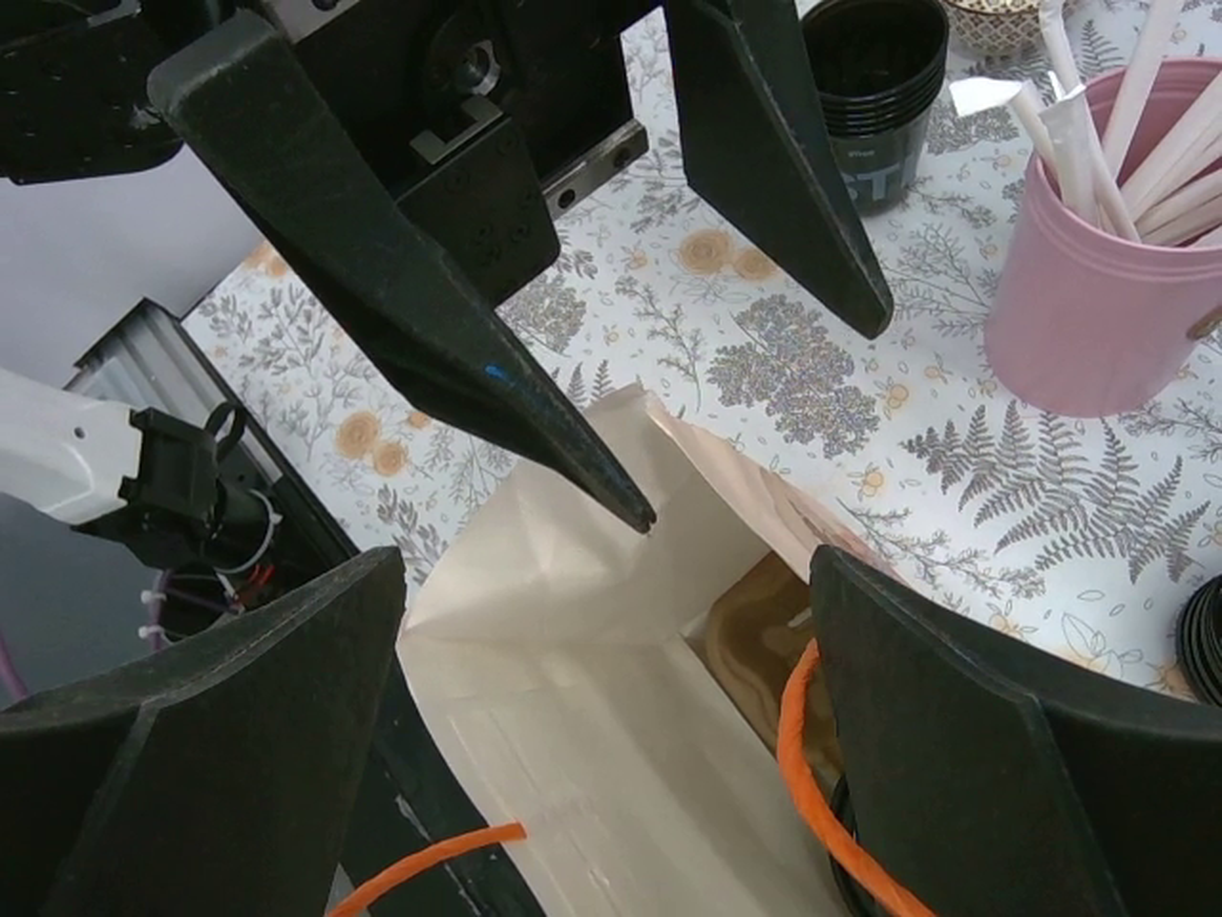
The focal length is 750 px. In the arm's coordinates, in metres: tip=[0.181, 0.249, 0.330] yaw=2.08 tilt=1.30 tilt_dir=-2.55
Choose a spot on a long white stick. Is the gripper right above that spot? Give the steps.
Long white stick: at (1117, 138)
Spot straight below the gripper: (781, 716)
Error right in the picture ≈ 0.191 m
Error up in the picture ≈ 0.236 m
Picture right, in the arm's axes = (cos(yaw), sin(yaw)) = (cos(2.08), sin(2.08)) = (-0.487, 0.873)
Picture up, in the arm's axes = (-sin(yaw), cos(yaw)) = (-0.873, -0.487)
Move = error right · picture right + error up · picture up = 0.191 · (-0.487, 0.873) + 0.236 · (-0.873, -0.487) = (-0.299, 0.052) m
Target = tip + move = (0.181, 0.249) + (-0.299, 0.052) = (-0.118, 0.301) m
Length of the move = √((-0.299)² + 0.052²) = 0.303 m
Lined up (within 0.02 m)? 0.303 ≥ 0.02, so no
